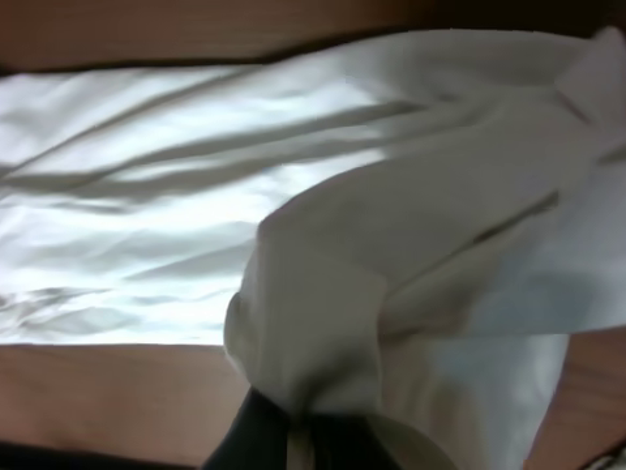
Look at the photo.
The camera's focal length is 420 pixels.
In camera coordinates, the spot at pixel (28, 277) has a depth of 243 mm.
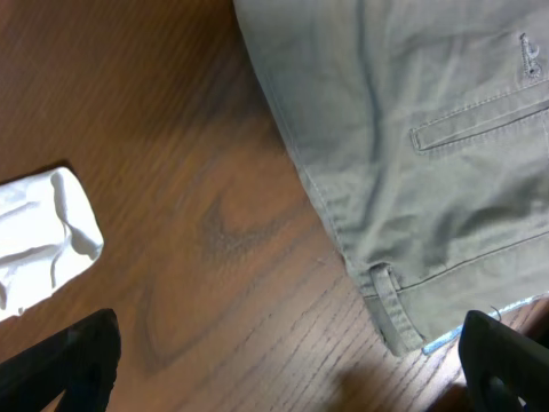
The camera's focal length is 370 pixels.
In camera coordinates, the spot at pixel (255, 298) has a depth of 238 mm.
